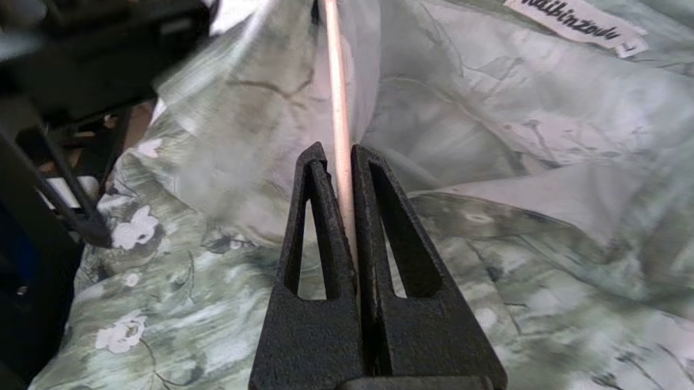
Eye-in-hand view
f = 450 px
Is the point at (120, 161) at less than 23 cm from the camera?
no
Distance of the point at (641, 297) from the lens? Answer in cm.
23.9 cm
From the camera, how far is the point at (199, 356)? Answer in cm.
30.8 cm
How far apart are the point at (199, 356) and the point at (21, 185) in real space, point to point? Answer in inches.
9.1 in
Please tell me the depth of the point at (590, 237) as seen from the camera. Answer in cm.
26.5 cm
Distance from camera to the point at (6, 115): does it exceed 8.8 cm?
yes
